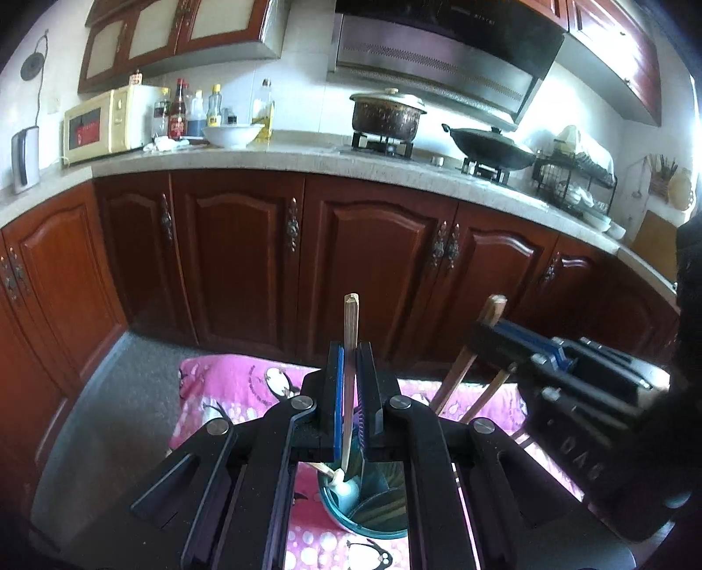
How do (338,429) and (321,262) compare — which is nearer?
(338,429)

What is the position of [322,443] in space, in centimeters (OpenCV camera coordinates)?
(-0.7, 4.3, 6.5)

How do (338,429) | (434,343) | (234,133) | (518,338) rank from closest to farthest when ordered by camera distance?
(338,429), (518,338), (234,133), (434,343)

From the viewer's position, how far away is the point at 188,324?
88.6 centimetres

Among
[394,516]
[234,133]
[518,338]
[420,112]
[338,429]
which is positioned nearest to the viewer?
[338,429]

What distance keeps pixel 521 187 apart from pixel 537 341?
1371mm

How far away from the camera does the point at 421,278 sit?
0.766 metres

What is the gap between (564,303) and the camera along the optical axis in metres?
0.804

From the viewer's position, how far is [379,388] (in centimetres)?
8.6

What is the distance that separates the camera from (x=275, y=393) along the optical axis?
1.050ft

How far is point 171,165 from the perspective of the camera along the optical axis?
0.571 m

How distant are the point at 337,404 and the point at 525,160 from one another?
3.298 feet

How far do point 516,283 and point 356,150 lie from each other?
0.668 meters

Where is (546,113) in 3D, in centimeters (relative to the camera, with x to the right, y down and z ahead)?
(99.0, -86.1, 85.4)

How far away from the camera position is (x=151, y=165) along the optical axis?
56.5 cm

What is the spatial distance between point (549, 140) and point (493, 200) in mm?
884

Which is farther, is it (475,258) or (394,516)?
(475,258)

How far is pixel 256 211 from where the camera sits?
66.7 centimetres

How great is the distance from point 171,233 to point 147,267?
0.203m

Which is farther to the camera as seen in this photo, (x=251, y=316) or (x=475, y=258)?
(x=251, y=316)

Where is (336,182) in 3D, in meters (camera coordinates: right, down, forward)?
(-0.026, -0.254, 0.624)

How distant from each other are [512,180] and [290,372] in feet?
4.394

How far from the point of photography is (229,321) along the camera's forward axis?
0.872 meters
